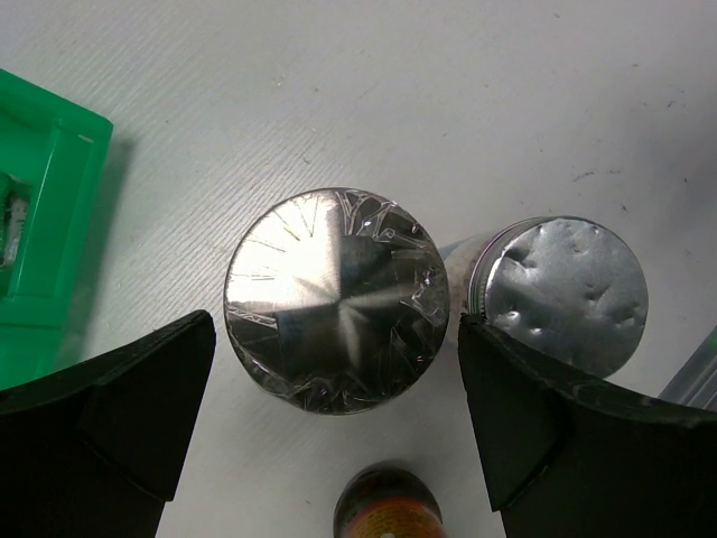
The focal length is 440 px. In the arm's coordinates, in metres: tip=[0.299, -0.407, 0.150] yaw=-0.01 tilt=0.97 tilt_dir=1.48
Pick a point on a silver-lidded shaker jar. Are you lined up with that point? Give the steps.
Silver-lidded shaker jar: at (336, 299)
Going straight down, the gripper lands at: (334, 322)
Error right in the image ≈ -0.001 m
Error up in the image ≈ 0.007 m
Image right, in the arm's axes = (cos(yaw), sin(yaw)) = (cos(-0.01), sin(-0.01)) = (1.000, -0.010)
Image up, in the arm's axes = (-sin(yaw), cos(yaw)) = (0.010, 1.000)
Move = error right * image right + error up * image up = -0.001 * (1.000, -0.010) + 0.007 * (0.010, 1.000) = (-0.001, 0.007) m
New position = tip + move = (0.299, -0.407) + (-0.001, 0.007) = (0.298, -0.400) m
Length of the move = sqrt((-0.001)^2 + 0.007^2) = 0.007 m
Lined up (within 0.02 m)? 0.007 < 0.02, so yes
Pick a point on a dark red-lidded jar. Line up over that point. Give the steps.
Dark red-lidded jar: at (385, 510)
Going straight down, the gripper lands at: (334, 322)
Error right in the image ≈ 0.034 m
Error up in the image ≈ -0.102 m
Image right, in the arm's axes = (cos(yaw), sin(yaw)) = (cos(-0.01), sin(-0.01)) = (1.000, -0.010)
Image up, in the arm's axes = (-sin(yaw), cos(yaw)) = (0.010, 1.000)
Move = error right * image right + error up * image up = 0.034 * (1.000, -0.010) + (-0.102) * (0.010, 1.000) = (0.033, -0.102) m
New position = tip + move = (0.299, -0.407) + (0.033, -0.102) = (0.332, -0.509) m
Length of the move = sqrt(0.033^2 + (-0.102)^2) = 0.107 m
Already lined up (within 0.02 m)? 0.107 >= 0.02, so no
